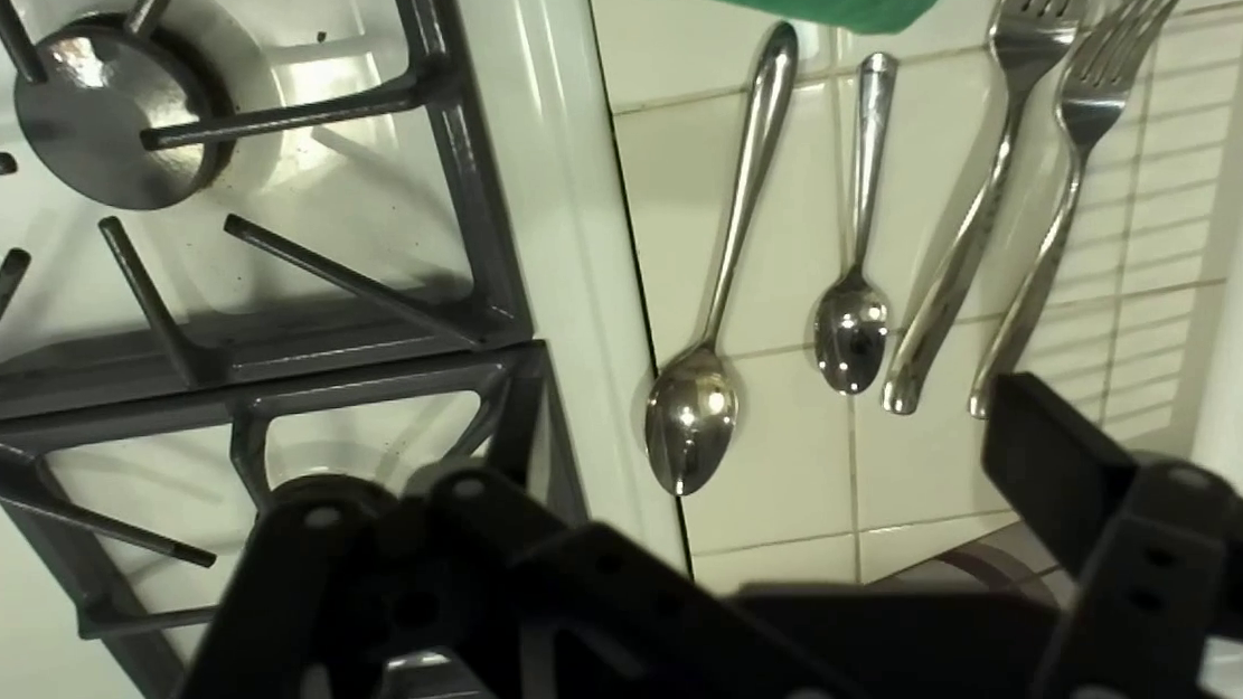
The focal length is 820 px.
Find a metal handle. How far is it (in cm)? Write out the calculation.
Position in the image: (933, 317)
Edges: (891, 412), (1025, 109)
Apparent size = √((1025 - 891)² + (412 - 109)²) = 331 px
Real size ≈ 13.6 cm
Distance = focal length · real size / apparent size = 820 · 13.6 / 331 = 33.7 cm
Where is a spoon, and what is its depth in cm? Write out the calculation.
Position in the image: (849, 320)
Edges: (844, 392), (877, 54)
Apparent size = √((877 - 844)² + (392 - 54)²) = 340 px
Real size ≈ 13.2 cm
Distance = focal length · real size / apparent size = 820 · 13.2 / 340 = 31.8 cm
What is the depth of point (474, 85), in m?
0.290
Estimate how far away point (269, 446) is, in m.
0.409
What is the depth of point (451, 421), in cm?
40.0
